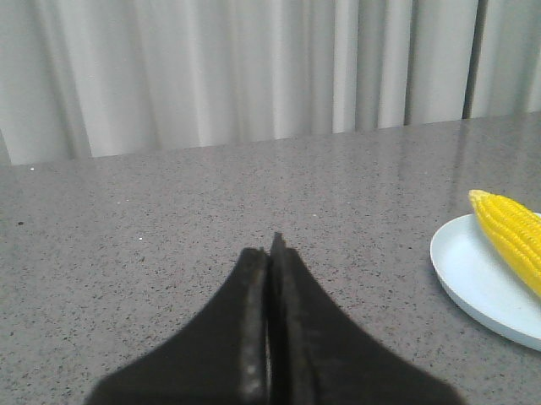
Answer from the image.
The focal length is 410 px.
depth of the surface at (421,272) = 381 millimetres
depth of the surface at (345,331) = 77 millimetres
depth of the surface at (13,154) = 668 millimetres
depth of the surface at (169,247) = 439 millimetres
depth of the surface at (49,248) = 450 millimetres
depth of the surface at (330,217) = 476 millimetres
